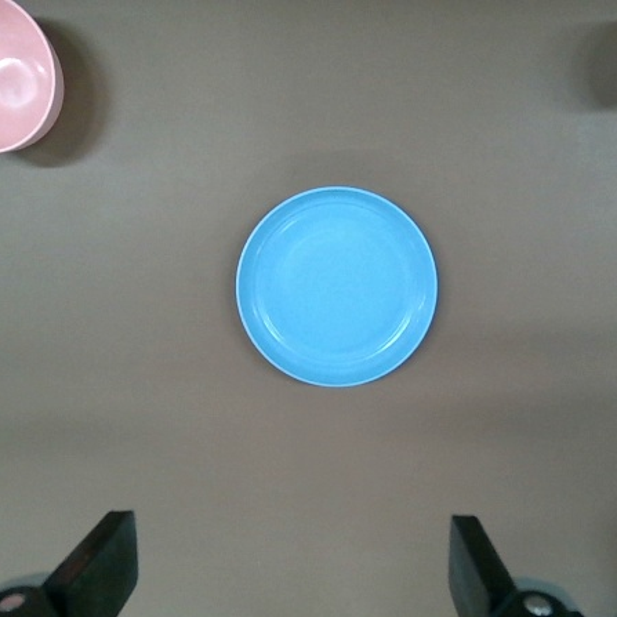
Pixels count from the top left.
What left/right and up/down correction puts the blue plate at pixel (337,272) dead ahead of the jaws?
Right by 1.9 cm, up by 7.7 cm

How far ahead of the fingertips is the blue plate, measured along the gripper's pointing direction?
39.0 cm

